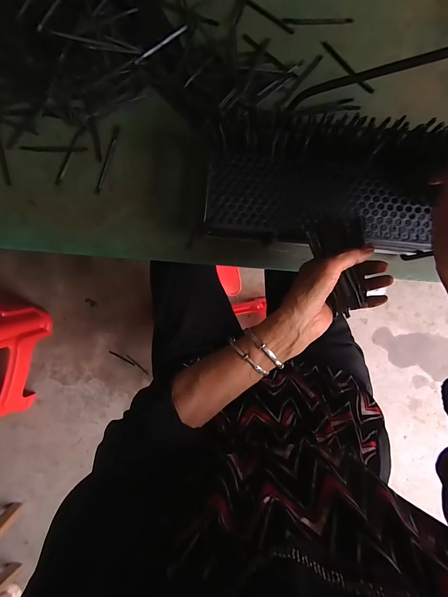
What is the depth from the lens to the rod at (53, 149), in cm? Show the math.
Edges: (19, 149), (87, 149)
Real size parallel to the image plane ≈ 10.3 cm
Apparent size = 87 - 19 = 68 px
Focal length ≈ 280 px
Depth = focal length * real size / apparent size = 280 * 10.3 / 68 = 42.4 cm
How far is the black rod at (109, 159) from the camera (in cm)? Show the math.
Edges: (118, 125), (98, 193)
Real size parallel to the image plane ≈ 10.9 cm
Apparent size = sqrt((118 - 98)^2 + (193 - 125)^2) = 71 px
Depth = focal length * real size / apparent size = 280 * 10.9 / 71 = 43.0 cm
